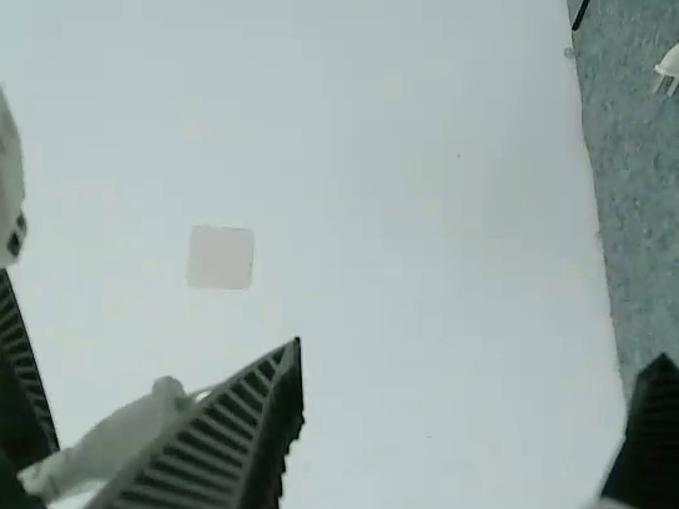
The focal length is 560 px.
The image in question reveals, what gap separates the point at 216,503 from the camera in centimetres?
8.1

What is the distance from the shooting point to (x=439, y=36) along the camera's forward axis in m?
0.56

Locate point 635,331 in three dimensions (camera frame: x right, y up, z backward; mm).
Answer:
(258, -67, -482)

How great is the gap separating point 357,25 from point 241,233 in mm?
238

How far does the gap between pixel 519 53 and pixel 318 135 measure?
0.22m

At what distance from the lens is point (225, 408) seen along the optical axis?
0.10 metres

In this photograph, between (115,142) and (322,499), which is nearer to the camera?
(322,499)

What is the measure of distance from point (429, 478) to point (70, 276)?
0.36 meters

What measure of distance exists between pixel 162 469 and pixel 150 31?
538 millimetres

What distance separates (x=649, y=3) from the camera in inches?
17.61

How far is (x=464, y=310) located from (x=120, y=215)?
322 millimetres

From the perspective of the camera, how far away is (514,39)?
568 millimetres

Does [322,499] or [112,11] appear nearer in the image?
[322,499]

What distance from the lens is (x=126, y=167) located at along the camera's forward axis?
518mm

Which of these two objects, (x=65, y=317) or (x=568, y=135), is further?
(x=568, y=135)

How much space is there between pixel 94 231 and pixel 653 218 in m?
0.47

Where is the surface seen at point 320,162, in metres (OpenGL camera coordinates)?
(-0.018, 0.086, -0.530)

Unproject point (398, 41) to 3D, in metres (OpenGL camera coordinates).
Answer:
(0.059, 0.211, -0.559)

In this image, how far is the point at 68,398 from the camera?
47.9 cm

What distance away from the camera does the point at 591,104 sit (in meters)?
0.54

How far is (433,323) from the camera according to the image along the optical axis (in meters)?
0.51
